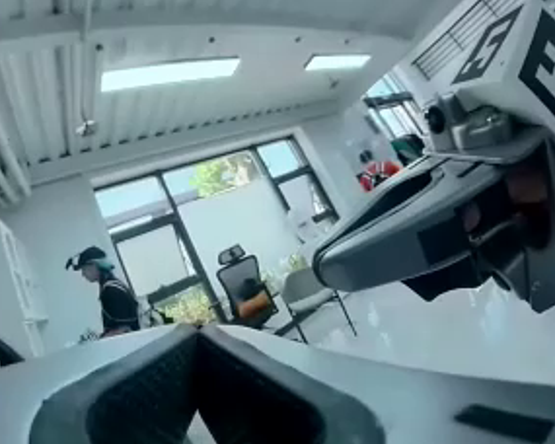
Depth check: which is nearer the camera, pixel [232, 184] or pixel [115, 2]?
pixel [115, 2]
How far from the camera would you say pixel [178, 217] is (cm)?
approx. 369 cm
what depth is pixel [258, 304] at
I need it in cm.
approx. 309 cm
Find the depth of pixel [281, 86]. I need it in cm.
approx. 404 cm
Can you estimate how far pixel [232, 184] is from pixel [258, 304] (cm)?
approx. 194 cm
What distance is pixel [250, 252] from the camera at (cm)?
approx. 414 cm
